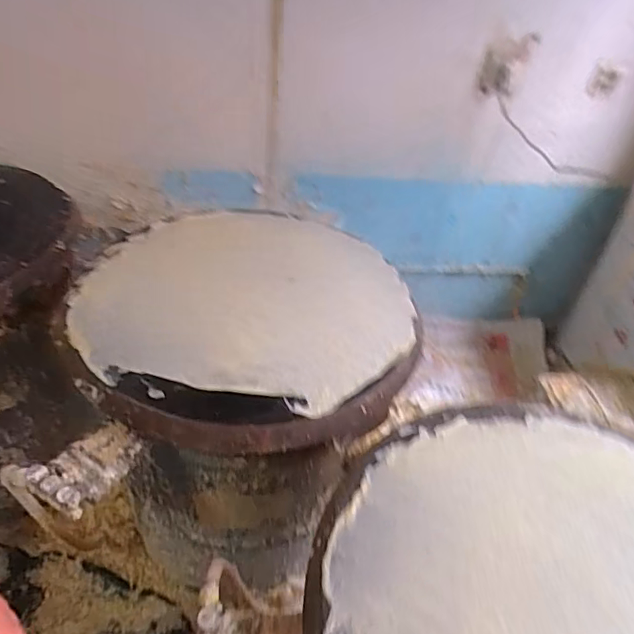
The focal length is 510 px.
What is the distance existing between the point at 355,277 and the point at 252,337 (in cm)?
27.4

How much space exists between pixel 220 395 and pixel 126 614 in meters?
0.80

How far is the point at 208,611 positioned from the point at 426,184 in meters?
1.37

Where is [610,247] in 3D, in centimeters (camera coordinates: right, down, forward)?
(101.1, -23.9, 175.7)

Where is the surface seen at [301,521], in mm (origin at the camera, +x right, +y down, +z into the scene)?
(-32, 413, 1033)

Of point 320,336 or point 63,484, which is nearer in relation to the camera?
point 63,484

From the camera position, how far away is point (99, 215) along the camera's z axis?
5.270 ft

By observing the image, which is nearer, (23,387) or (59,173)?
(23,387)

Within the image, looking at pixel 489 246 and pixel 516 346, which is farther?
pixel 516 346

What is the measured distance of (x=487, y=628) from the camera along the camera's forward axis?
551 millimetres

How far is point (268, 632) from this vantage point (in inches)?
23.78

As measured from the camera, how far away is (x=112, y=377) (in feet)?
2.55

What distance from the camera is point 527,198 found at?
5.552 ft

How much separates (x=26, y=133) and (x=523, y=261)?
65.22 inches

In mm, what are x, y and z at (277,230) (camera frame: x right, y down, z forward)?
(-88, -194, 1142)

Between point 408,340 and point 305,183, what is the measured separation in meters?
0.90

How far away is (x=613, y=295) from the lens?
1826 mm

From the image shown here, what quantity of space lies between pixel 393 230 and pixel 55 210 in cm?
105.0

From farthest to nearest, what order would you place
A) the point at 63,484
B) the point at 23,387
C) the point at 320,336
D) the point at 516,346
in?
the point at 516,346 > the point at 23,387 > the point at 320,336 > the point at 63,484

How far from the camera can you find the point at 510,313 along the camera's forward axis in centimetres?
205.3

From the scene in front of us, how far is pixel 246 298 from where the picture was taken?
917mm

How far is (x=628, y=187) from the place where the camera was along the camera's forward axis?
5.413 ft

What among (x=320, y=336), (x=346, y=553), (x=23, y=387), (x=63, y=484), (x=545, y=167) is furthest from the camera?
(x=545, y=167)
